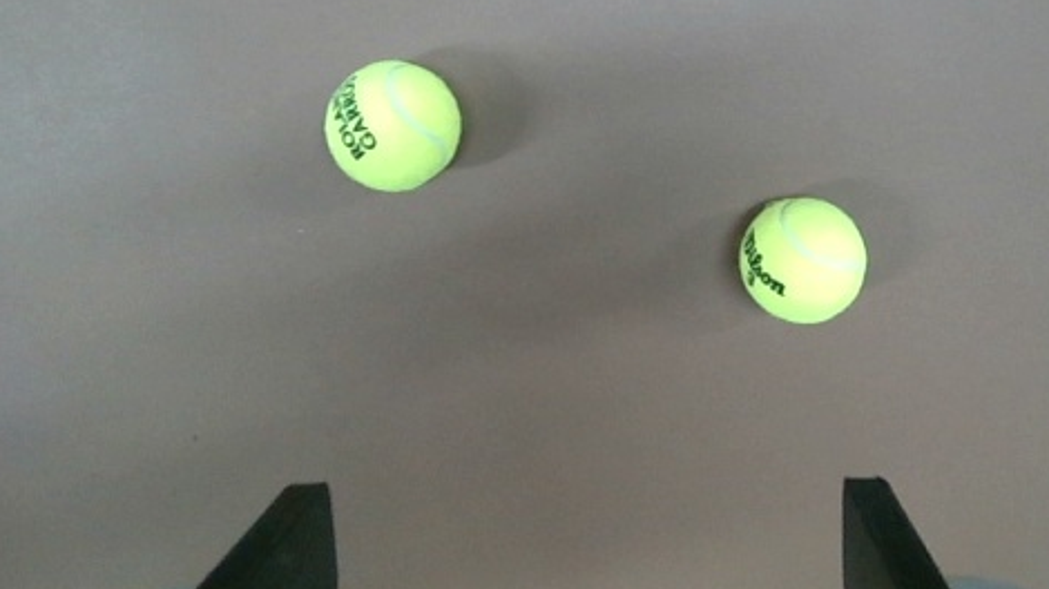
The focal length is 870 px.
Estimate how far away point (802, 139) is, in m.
0.489
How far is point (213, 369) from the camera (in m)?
0.519
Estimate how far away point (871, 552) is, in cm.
12.9
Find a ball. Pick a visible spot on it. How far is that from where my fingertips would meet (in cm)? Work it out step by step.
Where the fingertips would meet: pixel (588, 496), depth ≈ 16.4 cm
Ball: pixel (396, 117), depth ≈ 42.3 cm
Forward = object depth − fingertip depth = 42.3 − 16.4 = 25.9 cm
Right of the fingertips ≈ -11.1 cm
Down from the fingertips ≈ -9.2 cm
Straight-line distance = √(forward² + right² + down²) = √(25.9² + (-11.1)² + (-9.2)²) = 29.6 cm
